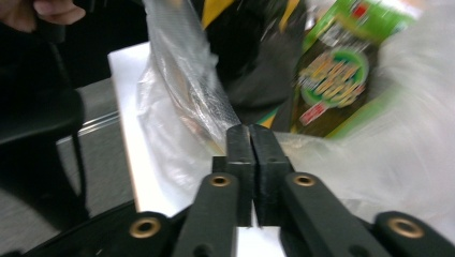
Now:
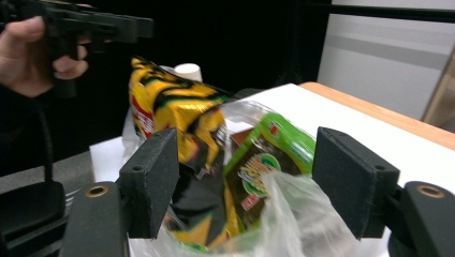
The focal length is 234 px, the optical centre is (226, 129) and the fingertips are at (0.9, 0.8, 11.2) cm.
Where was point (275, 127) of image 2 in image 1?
[361, 5]
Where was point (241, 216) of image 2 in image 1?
[300, 132]
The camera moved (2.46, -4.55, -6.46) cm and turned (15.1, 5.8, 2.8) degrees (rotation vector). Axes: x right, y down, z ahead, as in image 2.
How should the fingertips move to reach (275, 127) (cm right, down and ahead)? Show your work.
In image 1: (361, 5)
Lens distortion: small
With the camera's turn undone = (361, 5) rotated by (-15.1, -5.8, -2.8) degrees = (316, 75)
Disparity in y = 75 - 127 = -52 px
Pixels from centre = 75 - 129 = -54 px
Depth = (focal length · move down - pixels from centre · move ahead) / disparity = (234 · (-4.55) - (-54) · (-6.46)) / (-52) = (-1064.7 - 348.84) / (-52) = -1413.54 / (-52) = 27.2 cm
Right of the camera = (x - centre x) · depth / focal length = (275 - 226) · 27.2 / 234 = 5.7 cm
Down from the camera = (y - centre y) · depth / focal length = (127 - 129) · 27.2 / 234 = -0.2 cm
Offset = (right, down, depth) - fingertips = (5.7, -0.2, 27.2) - (0.9, 0.8, 11.2) = (4.8, -1.0, 16.0) cm
Between the fingers? no
